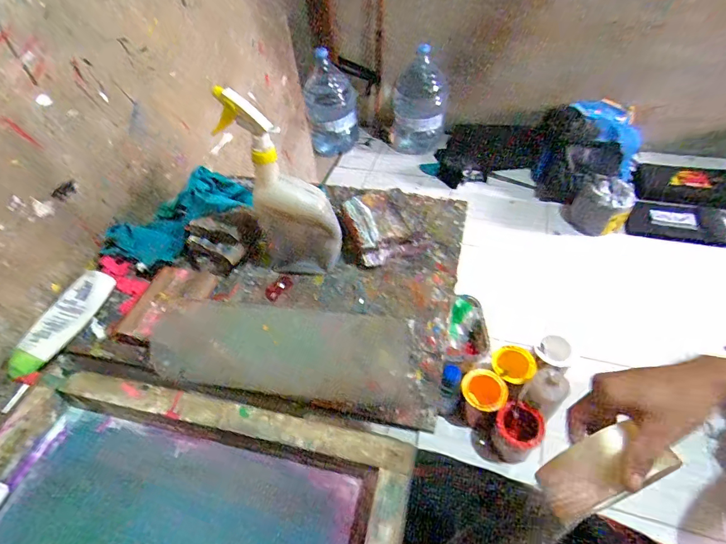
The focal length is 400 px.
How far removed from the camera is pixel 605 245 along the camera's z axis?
1445mm

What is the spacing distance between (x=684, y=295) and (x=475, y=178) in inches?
35.39

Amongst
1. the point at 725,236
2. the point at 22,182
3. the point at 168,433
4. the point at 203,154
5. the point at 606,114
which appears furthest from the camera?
the point at 606,114

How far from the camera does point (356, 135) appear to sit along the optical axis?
1848mm

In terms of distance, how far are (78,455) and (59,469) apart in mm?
22

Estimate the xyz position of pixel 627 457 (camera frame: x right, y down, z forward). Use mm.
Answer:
(227, 159, 341)

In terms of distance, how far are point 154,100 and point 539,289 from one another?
57.12 inches

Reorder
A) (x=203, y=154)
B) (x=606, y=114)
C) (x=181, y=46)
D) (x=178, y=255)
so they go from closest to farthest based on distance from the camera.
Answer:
(x=178, y=255) < (x=181, y=46) < (x=203, y=154) < (x=606, y=114)

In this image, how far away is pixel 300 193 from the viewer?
20.98 inches

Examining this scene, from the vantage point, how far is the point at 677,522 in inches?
35.21

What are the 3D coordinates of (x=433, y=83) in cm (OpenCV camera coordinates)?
(28.3, -75.8, 159.5)

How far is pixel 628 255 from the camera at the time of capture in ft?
4.773

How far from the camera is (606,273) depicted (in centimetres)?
151.7

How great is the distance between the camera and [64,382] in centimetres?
48.0

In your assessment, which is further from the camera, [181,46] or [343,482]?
[181,46]

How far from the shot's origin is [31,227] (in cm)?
54.6

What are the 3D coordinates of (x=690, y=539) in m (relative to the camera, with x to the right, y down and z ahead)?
(0.725, 0.593, 0.881)

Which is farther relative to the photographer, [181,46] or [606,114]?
[606,114]

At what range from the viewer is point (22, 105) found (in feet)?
1.685

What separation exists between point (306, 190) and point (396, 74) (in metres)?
1.283

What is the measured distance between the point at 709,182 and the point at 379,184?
1.253 meters

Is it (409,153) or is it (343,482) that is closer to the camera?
(343,482)

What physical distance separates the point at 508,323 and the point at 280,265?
1.286m
